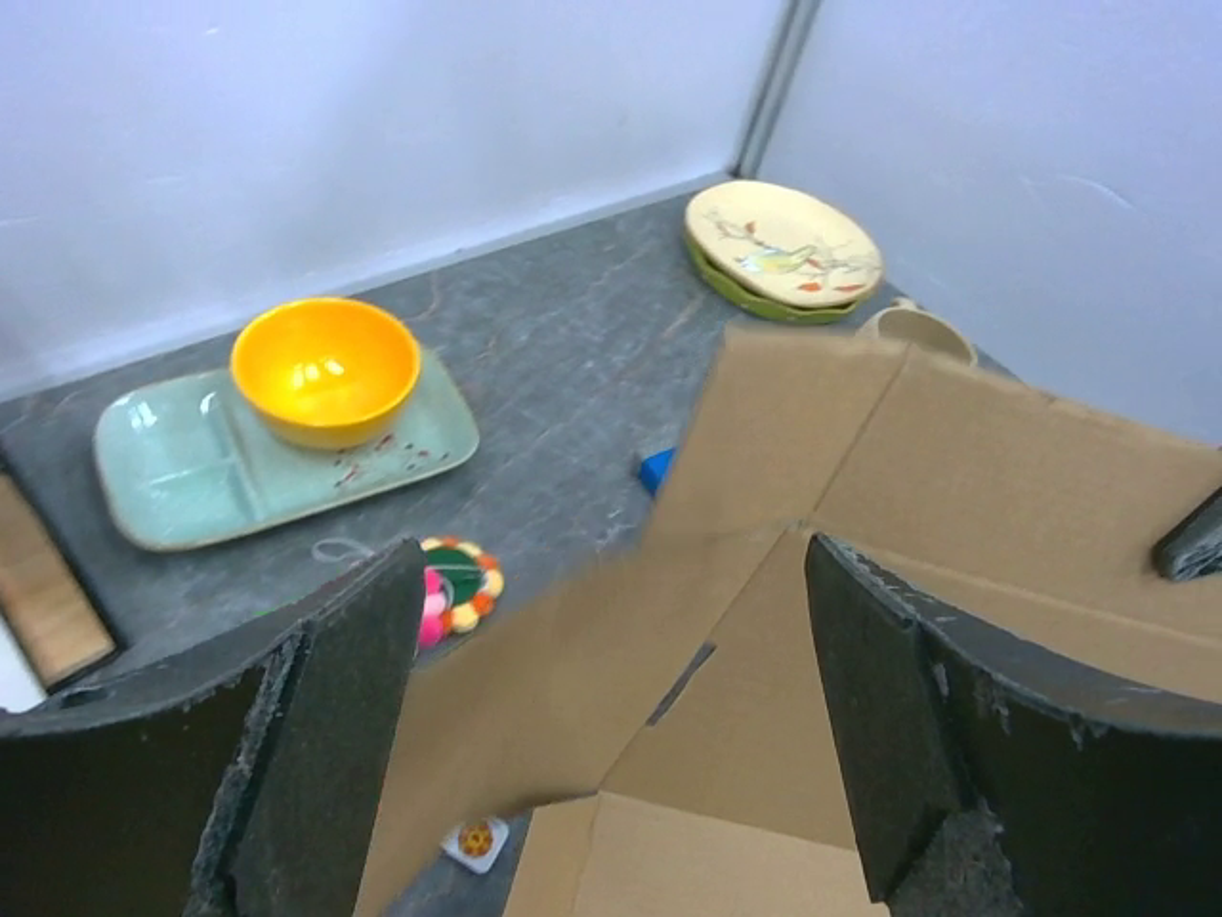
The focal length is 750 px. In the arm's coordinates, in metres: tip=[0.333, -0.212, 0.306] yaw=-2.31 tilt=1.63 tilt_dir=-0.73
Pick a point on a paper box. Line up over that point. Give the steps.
Paper box: pixel (1016, 501)
Spot straight below the gripper: (513, 902)
Gap right in the picture: about 0.110 m
Gap up in the picture: about 0.038 m
Picture right, in the arm's axes = (cos(yaw), sin(yaw)) = (cos(-2.31), sin(-2.31)) = (-0.674, -0.739)
Picture up, in the arm's axes = (-sin(yaw), cos(yaw)) = (0.739, -0.674)
Move = gap right * picture right + gap up * picture up = 0.110 * (-0.674, -0.739) + 0.038 * (0.739, -0.674) = (-0.046, -0.107) m
Target = tip + move = (0.333, -0.212) + (-0.046, -0.107) = (0.287, -0.319) m
Length of the move = sqrt((-0.046)^2 + (-0.107)^2) = 0.116 m
Lined up before the move (within 0.02 m)? 0.116 >= 0.02, so no
